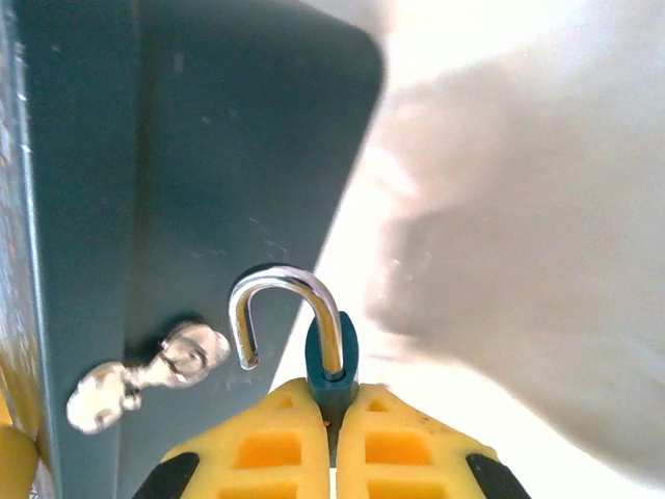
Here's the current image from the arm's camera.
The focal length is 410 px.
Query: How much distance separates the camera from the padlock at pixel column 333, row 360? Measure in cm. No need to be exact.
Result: Approximately 8 centimeters.
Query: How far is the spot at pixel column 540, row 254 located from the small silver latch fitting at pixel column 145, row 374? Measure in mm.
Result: Best guess: 94 millimeters.
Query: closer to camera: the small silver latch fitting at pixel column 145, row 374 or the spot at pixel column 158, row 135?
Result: Closer: the spot at pixel column 158, row 135
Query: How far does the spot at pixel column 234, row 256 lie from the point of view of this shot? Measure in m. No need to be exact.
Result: Around 0.10 meters.
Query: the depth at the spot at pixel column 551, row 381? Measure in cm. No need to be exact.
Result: Somewhere near 9 centimeters.
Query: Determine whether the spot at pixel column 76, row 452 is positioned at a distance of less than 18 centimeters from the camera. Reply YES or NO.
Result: YES
